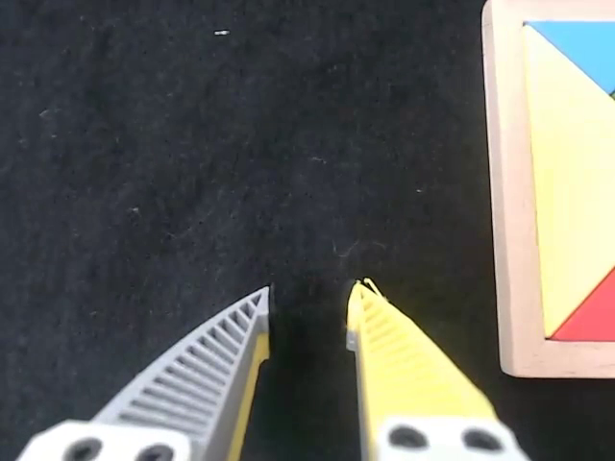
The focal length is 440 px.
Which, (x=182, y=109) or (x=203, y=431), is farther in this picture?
(x=182, y=109)

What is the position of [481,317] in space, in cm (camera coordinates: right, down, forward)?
(5.7, 2.8, 13.5)

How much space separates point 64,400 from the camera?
0.133 metres

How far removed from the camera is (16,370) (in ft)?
0.440

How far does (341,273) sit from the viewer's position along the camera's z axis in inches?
5.40

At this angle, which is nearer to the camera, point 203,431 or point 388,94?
point 203,431

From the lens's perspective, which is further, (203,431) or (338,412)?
(338,412)

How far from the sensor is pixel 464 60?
0.144 metres

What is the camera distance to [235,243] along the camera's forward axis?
13.8cm

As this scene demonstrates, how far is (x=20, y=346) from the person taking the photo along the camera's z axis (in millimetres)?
135

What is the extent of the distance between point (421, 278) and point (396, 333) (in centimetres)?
3.6

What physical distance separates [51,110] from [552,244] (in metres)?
0.163

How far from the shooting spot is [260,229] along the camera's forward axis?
0.139 metres

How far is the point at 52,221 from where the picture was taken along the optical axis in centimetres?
13.9

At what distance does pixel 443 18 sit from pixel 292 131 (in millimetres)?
63

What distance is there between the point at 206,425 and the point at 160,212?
7.8 centimetres

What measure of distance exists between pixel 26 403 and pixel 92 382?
2.1 cm

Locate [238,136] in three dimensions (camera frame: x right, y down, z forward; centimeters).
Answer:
(-1.9, -2.9, 14.2)

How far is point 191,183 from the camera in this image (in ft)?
0.461

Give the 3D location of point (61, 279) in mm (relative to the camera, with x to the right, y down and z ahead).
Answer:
(-74, 17, 137)

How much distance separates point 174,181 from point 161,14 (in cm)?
5.7
